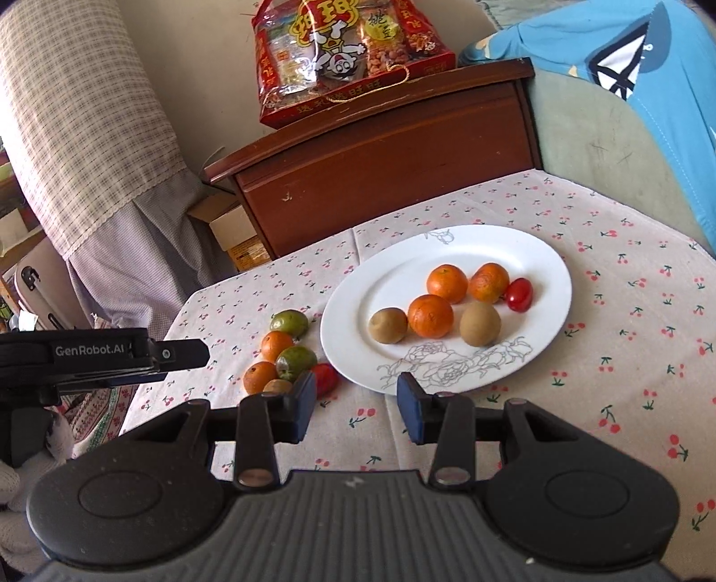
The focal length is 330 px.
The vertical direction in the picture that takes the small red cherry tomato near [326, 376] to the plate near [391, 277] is up.
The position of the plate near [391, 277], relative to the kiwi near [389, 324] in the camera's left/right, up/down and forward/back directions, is 11 millimetres to the right, 38 millimetres up and 81 millimetres forward.
